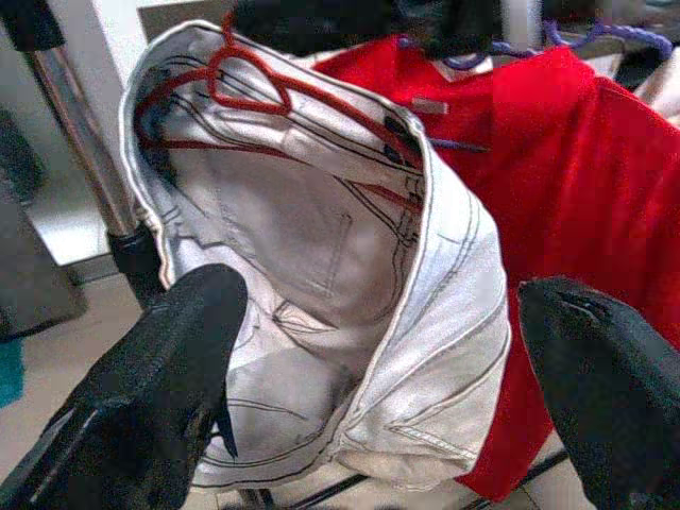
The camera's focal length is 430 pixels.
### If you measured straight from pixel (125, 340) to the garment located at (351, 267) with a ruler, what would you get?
Close to 0.299 metres.

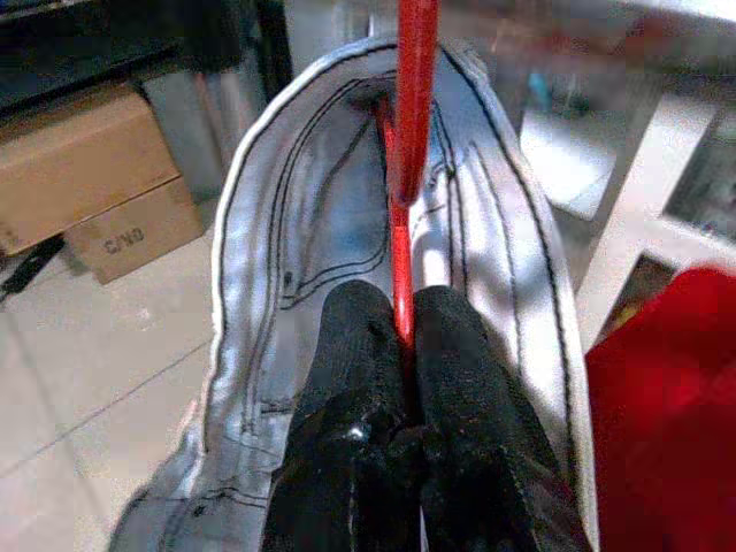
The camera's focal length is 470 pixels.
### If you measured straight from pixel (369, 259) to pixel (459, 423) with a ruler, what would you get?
Close to 0.091 metres.

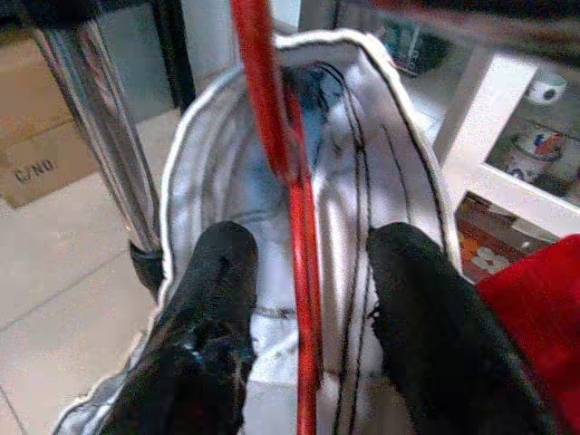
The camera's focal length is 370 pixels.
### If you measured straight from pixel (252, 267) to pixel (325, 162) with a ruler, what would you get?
Close to 0.061 metres.

